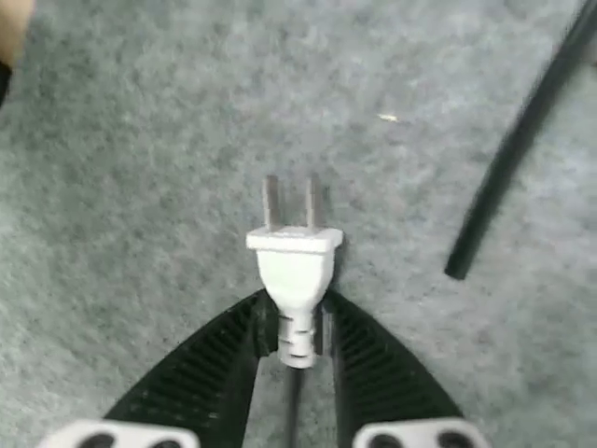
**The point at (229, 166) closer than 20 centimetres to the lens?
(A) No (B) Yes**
(B)

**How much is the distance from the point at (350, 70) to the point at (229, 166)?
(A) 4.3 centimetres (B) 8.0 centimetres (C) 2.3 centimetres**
(A)

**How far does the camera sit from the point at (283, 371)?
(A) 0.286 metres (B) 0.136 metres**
(B)

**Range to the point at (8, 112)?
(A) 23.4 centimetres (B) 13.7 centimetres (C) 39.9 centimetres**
(B)

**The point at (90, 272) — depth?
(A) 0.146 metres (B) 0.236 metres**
(A)

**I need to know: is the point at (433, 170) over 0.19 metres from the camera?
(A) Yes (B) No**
(B)

